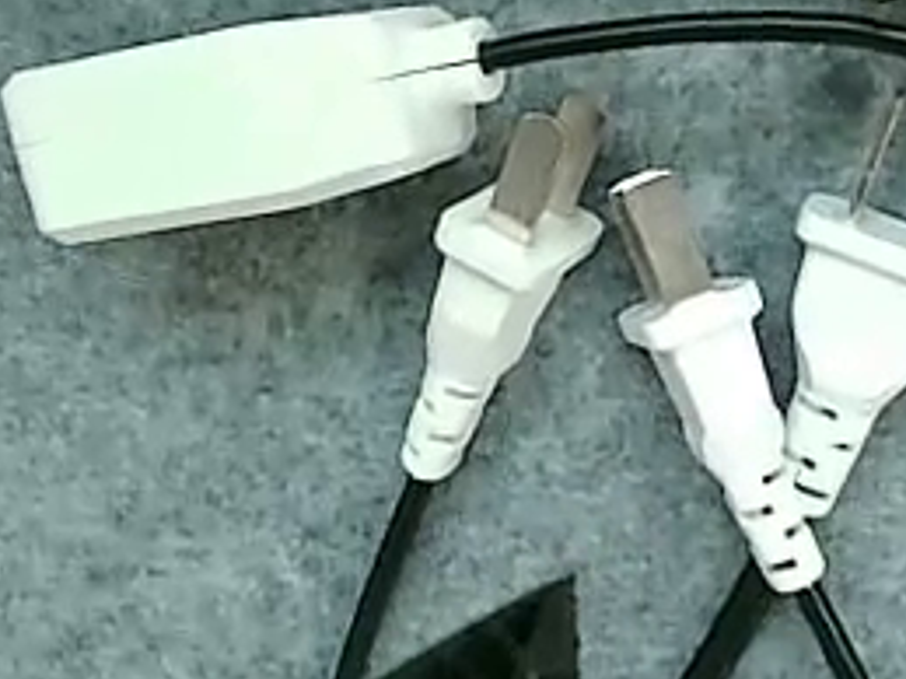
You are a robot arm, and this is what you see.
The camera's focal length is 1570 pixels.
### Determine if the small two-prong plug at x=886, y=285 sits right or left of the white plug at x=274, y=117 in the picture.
right

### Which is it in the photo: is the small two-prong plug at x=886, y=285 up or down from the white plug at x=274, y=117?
down

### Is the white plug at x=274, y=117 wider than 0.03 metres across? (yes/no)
No

